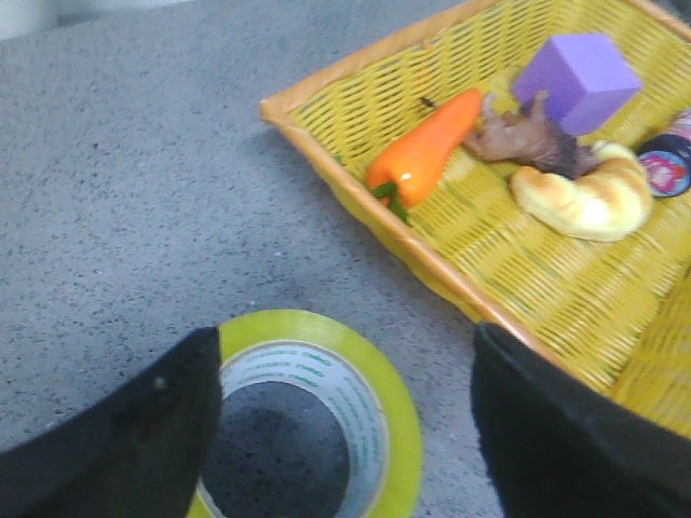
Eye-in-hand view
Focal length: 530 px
### Is the direct distance between the tape and the gripper's fingertips at most 24 cm?
yes

### The tape doesn't move. Which way, right or left, does the purple block at pixel [584, 70] need to travel in the image to reach it?
left

### For moving the tape to the purple block at pixel [584, 70], state the direction in the image: up or down.
up

